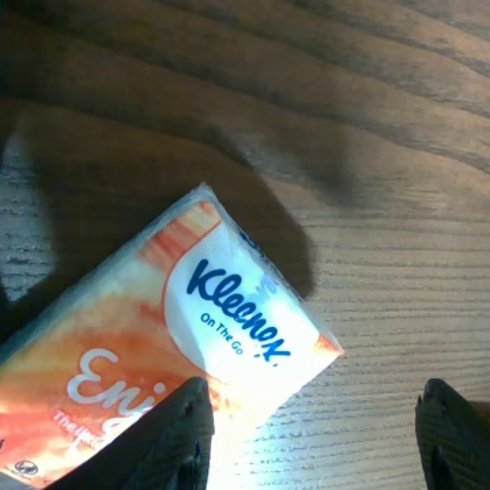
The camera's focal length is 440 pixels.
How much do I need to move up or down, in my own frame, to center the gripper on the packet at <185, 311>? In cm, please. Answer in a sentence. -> The end-effector-frame vertical offset from the gripper line to the packet at <185, 311> comes out to 2.0 cm up.
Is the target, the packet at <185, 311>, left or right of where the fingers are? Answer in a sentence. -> To center on the packet at <185, 311>, the arm must translate left.
